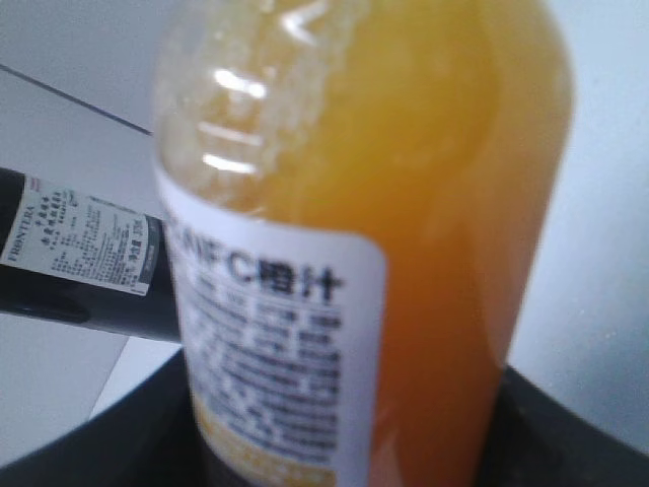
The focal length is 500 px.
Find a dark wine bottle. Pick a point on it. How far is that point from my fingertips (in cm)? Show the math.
Where the fingertips would meet: at (333, 358), depth: about 12.0 cm
Dark wine bottle: at (84, 263), depth: about 20.6 cm
Ahead = object depth - fingertip depth = 20.6 - 12.0 = 8.6 cm
Right of the fingertips: about -10.1 cm
Down from the fingertips: about -1.7 cm
Total distance = sqrt(ahead^2 + right^2 + down^2) = sqrt(8.6^2 + (-10.1)^2 + (-1.7)^2) = 13.4 cm
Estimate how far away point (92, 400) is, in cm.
44.1
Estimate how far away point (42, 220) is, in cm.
19.8
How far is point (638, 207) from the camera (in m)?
0.146
